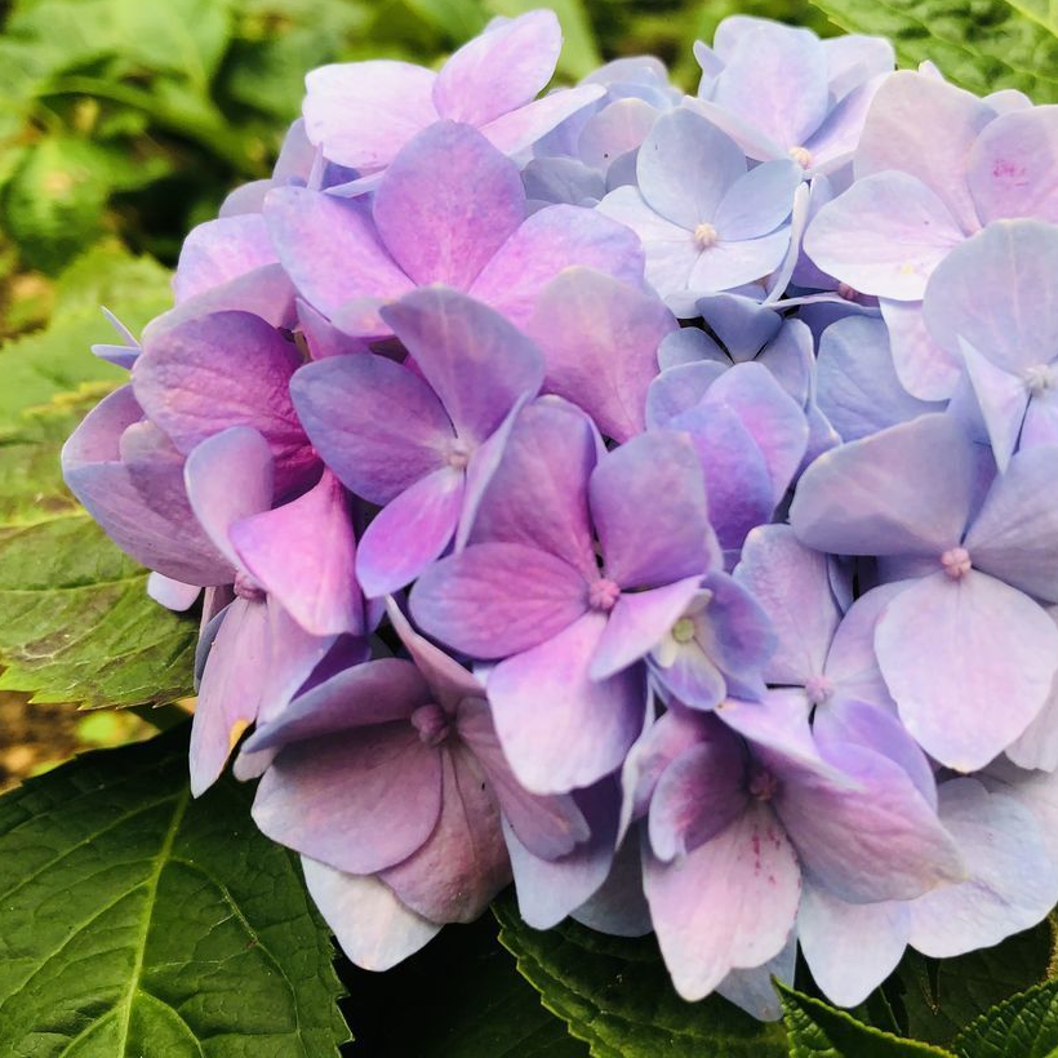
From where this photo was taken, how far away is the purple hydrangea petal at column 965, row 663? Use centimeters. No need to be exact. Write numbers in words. Nineteen centimetres.
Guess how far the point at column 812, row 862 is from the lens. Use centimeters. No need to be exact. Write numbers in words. Nineteen centimetres.
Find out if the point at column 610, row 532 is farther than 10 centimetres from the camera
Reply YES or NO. YES.
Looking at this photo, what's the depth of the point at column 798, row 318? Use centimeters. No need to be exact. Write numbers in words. Twenty-one centimetres.
